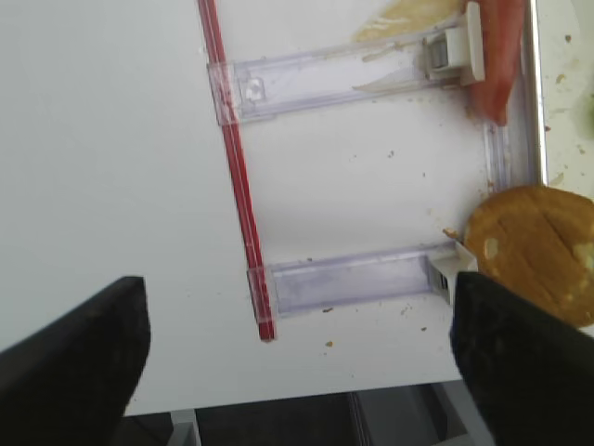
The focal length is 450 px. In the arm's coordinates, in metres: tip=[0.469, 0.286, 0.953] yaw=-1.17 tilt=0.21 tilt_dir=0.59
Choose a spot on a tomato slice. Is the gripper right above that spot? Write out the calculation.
Tomato slice: pixel (502, 16)
Spot straight below the gripper: (308, 197)
Offset right in the image ≈ 0.097 m
Offset up in the image ≈ 0.100 m
Image right, in the arm's axes = (cos(yaw), sin(yaw)) = (cos(-1.17), sin(-1.17)) = (0.390, -0.921)
Image up, in the arm's axes = (-sin(yaw), cos(yaw)) = (0.921, 0.390)
Move = offset right · image right + offset up · image up = 0.097 · (0.390, -0.921) + 0.100 · (0.921, 0.390) = (0.130, -0.050) m
New position = tip + move = (0.469, 0.286) + (0.130, -0.050) = (0.599, 0.236) m
Distance to move = √(0.130² + (-0.050)²) = 0.139 m
Lined up (within 0.02 m)? 0.139 ≥ 0.02, so no
